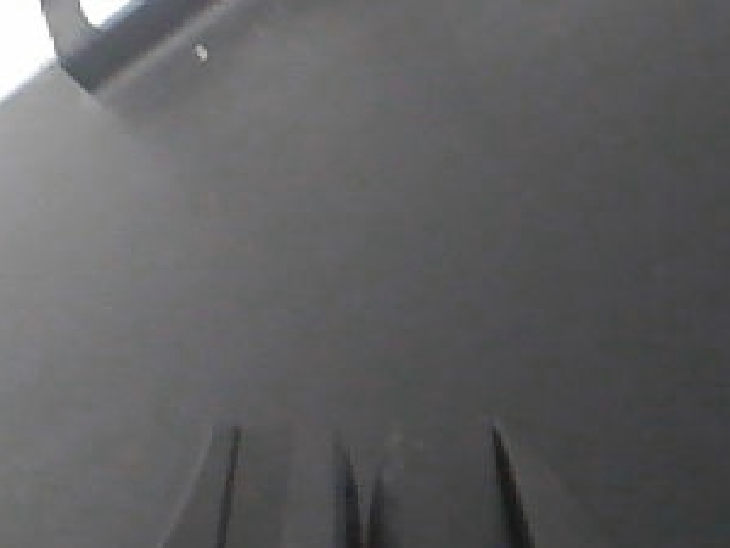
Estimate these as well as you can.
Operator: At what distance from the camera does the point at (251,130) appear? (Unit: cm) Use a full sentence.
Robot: In camera coordinates, the point at (251,130) has a depth of 45.2 centimeters.
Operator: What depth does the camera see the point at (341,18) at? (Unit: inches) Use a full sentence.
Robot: The range from the camera to the point at (341,18) is 18.1 inches.
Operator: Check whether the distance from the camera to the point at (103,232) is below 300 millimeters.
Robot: No
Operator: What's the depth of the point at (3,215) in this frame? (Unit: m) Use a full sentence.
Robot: The z-distance from the camera to the point at (3,215) is 0.572 meters.
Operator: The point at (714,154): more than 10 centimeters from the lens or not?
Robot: Yes
